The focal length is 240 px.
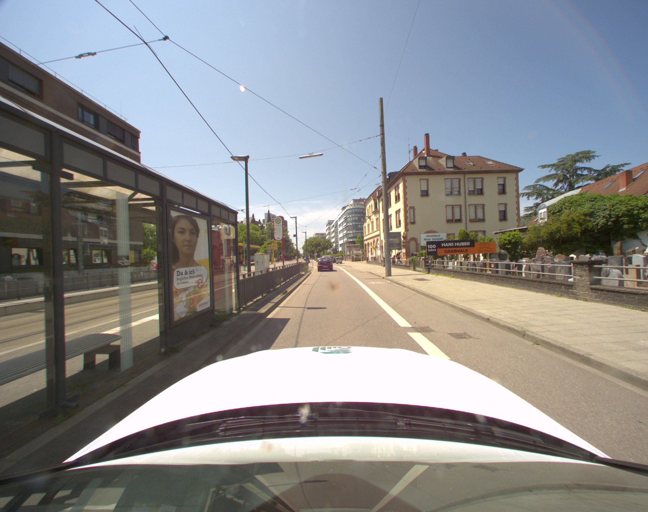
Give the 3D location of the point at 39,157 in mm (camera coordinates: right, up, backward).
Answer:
(-2471, 823, -2076)

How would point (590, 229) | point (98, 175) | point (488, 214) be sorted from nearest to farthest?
point (98, 175), point (590, 229), point (488, 214)

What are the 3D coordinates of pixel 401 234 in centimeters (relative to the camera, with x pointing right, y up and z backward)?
(910, 252, -3035)

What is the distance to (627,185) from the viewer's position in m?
29.5

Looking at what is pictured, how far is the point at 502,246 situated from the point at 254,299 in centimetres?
1889

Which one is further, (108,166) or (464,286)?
(464,286)

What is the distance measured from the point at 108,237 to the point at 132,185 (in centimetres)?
2964

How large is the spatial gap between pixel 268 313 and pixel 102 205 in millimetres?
4057

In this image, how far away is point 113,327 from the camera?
4.99 m

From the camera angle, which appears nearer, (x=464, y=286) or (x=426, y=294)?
(x=426, y=294)

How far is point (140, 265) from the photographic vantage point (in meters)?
27.6

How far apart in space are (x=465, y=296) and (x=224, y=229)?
7.44 m

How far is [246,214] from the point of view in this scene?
769cm

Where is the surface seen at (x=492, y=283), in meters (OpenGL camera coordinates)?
(6.72, -1.17, -9.95)

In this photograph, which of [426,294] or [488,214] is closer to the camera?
[426,294]

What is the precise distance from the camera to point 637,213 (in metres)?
13.9

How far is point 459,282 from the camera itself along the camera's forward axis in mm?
11346

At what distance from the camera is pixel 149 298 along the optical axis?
11335 millimetres

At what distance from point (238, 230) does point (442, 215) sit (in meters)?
29.4

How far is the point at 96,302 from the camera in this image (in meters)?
10.8

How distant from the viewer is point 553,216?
55.5ft

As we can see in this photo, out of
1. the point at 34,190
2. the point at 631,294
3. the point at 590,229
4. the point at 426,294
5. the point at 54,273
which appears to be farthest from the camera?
the point at 590,229

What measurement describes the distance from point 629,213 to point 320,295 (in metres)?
18.8
